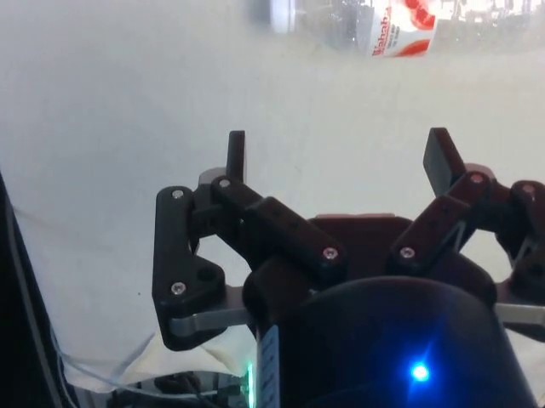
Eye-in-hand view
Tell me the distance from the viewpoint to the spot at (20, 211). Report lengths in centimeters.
roughly 56.9 centimeters
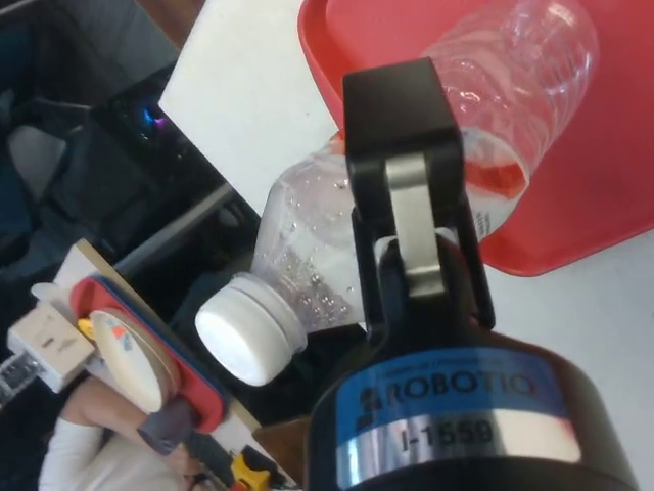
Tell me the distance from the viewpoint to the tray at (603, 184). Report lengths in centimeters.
roughly 39.8 centimeters
